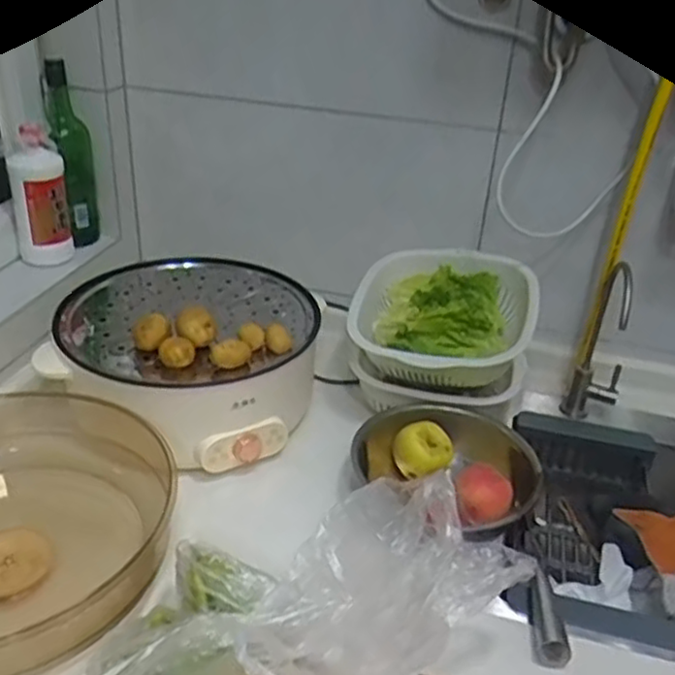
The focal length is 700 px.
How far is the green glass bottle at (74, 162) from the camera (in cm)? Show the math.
Edge pixels: (53, 58), (94, 243)
Physical size ≈ 29.3 cm
Size in pixels = √((94 − 53)² + (243 − 58)²) = 189 px
Distance from the camera = focal length × physical size / size in pixels = 700 × 29.3 / 189 = 108.5 cm
